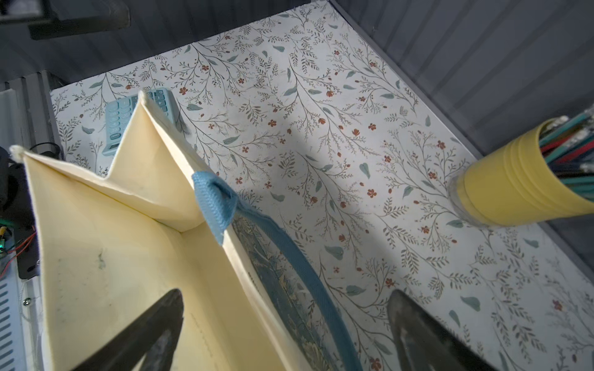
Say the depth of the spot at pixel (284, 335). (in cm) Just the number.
10.4
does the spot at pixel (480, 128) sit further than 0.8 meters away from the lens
no
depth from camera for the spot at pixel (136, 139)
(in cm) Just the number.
15.3
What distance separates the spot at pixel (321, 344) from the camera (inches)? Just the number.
11.8
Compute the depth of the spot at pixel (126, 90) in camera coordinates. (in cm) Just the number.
44.4
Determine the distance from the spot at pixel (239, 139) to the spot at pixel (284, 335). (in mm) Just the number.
359
